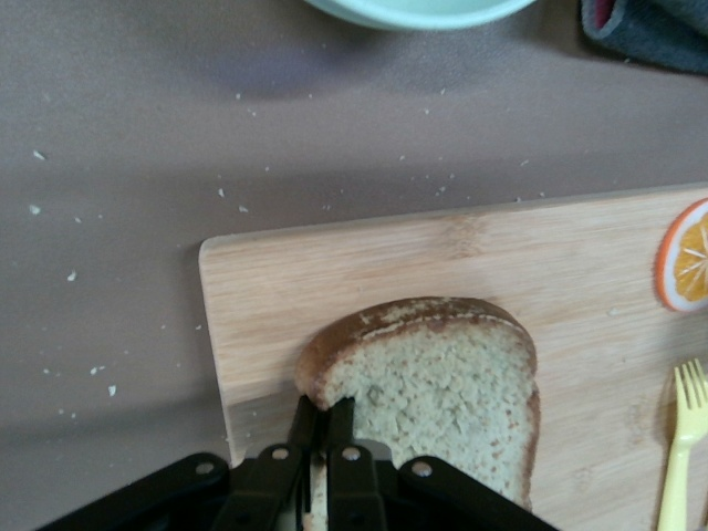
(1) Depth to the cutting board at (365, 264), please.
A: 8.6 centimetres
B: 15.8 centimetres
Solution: B
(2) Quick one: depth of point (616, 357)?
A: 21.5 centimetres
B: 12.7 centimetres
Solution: A
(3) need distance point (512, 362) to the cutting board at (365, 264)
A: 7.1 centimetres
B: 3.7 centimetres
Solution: A
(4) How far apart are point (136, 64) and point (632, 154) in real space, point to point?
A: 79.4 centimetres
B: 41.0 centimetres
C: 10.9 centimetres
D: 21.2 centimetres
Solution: D
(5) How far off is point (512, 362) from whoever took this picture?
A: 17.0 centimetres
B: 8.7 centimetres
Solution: A
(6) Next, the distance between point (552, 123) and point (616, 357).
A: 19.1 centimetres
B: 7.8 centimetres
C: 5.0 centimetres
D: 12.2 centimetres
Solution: D
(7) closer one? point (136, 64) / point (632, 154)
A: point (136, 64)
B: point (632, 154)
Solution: A
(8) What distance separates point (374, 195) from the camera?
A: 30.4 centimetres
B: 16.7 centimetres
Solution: B
